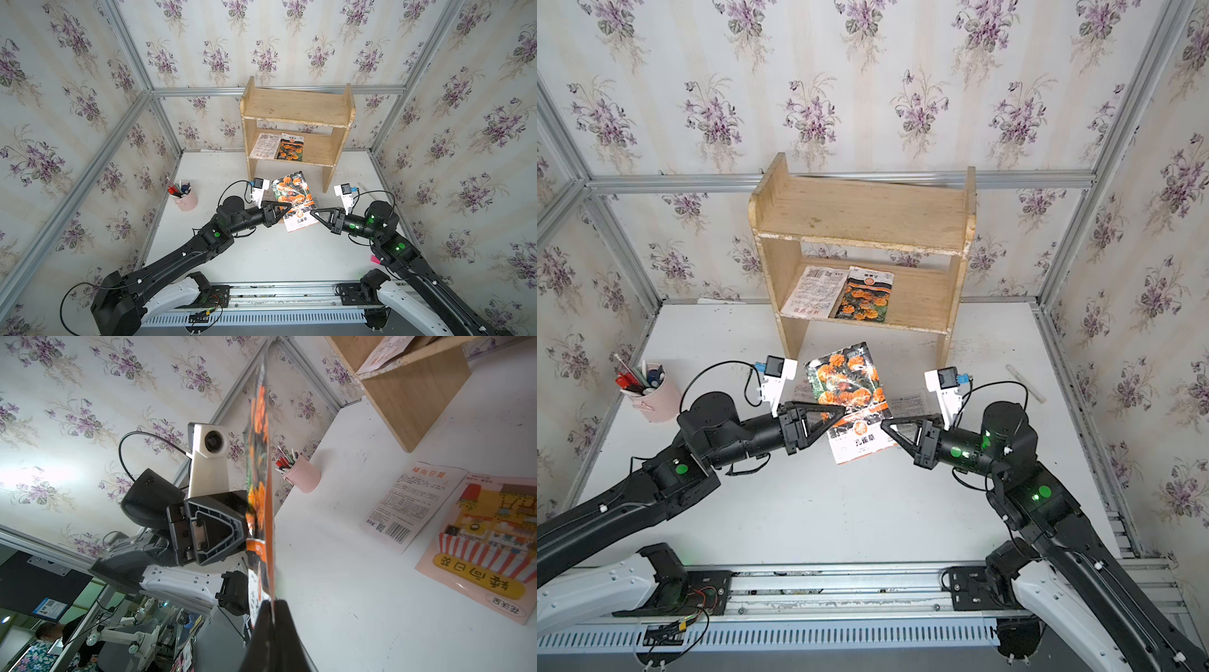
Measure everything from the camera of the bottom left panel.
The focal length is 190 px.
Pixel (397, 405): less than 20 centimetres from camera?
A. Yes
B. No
B

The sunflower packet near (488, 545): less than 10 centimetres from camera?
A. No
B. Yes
A

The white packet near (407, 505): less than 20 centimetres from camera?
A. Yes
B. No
B

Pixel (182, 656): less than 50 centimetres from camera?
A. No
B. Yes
A

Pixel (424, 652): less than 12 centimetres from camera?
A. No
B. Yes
A

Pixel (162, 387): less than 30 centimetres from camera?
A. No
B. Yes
A

